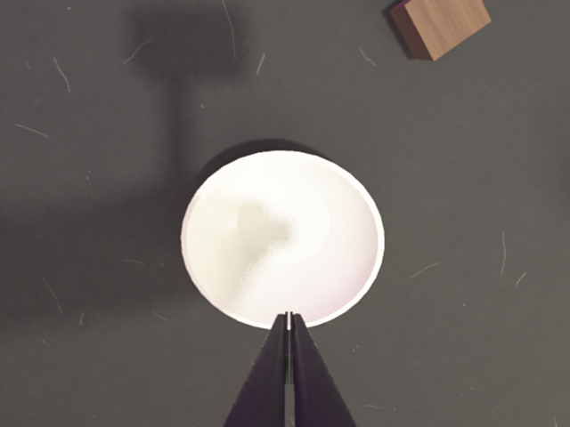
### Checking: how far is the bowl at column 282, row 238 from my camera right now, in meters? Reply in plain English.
Roughly 0.259 m.

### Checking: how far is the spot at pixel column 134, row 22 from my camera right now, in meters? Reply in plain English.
Roughly 0.210 m.

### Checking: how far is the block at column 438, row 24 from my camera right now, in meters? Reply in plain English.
Roughly 0.181 m.

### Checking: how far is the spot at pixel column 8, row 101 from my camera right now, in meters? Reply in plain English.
Roughly 0.229 m.

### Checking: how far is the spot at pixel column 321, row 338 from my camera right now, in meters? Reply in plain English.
Roughly 0.299 m.

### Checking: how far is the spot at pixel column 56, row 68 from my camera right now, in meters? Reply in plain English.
Roughly 0.221 m.

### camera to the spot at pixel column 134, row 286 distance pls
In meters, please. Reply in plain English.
Its depth is about 0.282 m.

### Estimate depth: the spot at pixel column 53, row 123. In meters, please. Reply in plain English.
Its depth is about 0.234 m.

